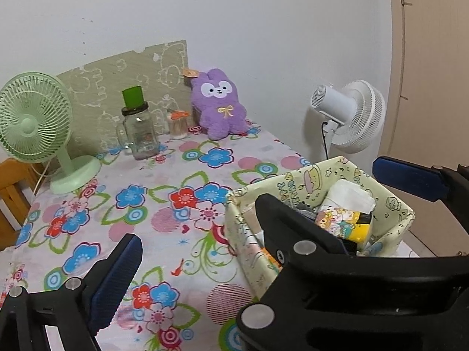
Question: In a horizontally flipped copy of this photo, which side of the purple plush bunny would the green lid be on: right or left?
Answer: right

Question: A time-of-flight sensor at the camera times light round trips. Which gives the shorter round trip: the purple plush bunny or the green fan?
Answer: the green fan

Question: If a person has spotted the green lid, is looking rightward in the picture the right advice for finding the purple plush bunny?
Answer: yes

Question: Where would you grab the pale green fabric basket near (308, 184), its right or left side, to pull it in toward the middle of the image?
Answer: left

Question: As a diptych made by cutting this image in two, which panel shows the green fan, right or left?
Answer: left

Question: If the green fan gets picked up only if it is not farther from the camera than the purple plush bunny, does the green fan get picked up?
Answer: yes

